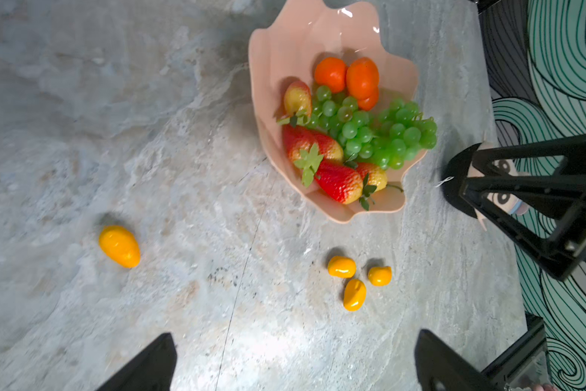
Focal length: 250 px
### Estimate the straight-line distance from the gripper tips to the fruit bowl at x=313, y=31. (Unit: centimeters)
31.5cm

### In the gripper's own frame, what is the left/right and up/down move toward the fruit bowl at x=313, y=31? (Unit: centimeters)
right: 2.0cm, up: 11.9cm

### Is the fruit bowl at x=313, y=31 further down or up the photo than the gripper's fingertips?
up

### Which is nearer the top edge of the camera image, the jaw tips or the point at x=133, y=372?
the jaw tips

